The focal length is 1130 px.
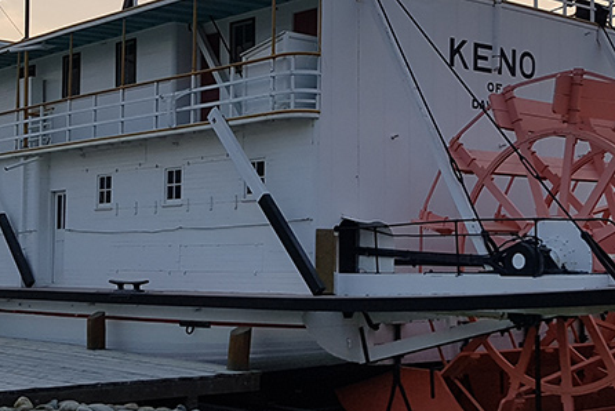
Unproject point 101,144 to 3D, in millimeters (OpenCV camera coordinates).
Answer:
(-2659, -797, 14745)

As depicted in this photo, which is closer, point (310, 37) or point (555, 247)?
point (555, 247)

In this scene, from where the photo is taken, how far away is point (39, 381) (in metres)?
10.7

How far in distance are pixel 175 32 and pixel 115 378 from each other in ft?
17.6

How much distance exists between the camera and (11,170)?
17155 mm

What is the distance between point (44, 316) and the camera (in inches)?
619

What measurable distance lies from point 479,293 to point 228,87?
4.48 m

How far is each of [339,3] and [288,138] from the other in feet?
5.18

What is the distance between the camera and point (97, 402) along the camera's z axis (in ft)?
34.0

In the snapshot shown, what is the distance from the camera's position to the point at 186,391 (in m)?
10.8

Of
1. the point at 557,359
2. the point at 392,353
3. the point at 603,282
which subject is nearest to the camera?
the point at 603,282

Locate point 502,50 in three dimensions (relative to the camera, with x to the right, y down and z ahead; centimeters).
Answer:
(245, -195, 1404)

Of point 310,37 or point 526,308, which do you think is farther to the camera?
point 310,37

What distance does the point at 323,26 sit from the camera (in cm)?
1210

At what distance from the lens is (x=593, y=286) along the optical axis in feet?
30.5

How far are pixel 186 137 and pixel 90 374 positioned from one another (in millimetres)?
3618

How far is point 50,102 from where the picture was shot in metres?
15.9

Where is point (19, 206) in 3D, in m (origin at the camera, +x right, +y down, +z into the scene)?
(-4.22, 0.01, 16.84)

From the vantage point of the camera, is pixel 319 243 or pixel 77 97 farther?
pixel 77 97

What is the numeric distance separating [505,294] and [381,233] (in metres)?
2.40

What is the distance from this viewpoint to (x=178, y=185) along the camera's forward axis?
13.9 m

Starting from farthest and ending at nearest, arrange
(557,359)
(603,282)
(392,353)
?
(557,359) → (392,353) → (603,282)

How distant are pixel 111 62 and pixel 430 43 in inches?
196
